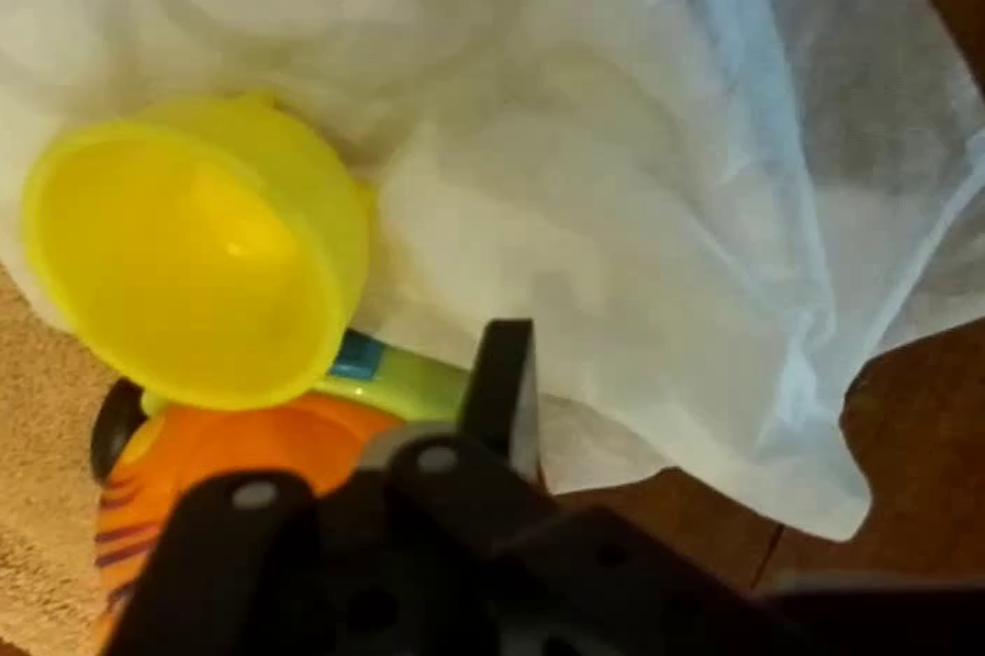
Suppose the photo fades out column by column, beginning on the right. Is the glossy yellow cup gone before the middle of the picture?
No.

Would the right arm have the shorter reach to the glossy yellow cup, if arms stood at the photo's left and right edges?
No.

